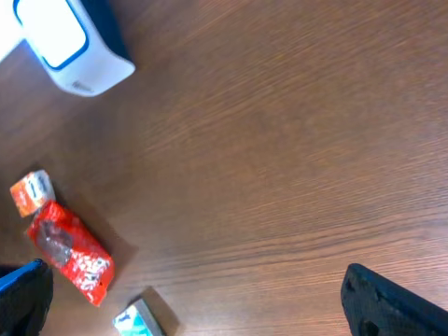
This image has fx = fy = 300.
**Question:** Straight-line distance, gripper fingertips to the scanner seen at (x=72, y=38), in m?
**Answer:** 0.323

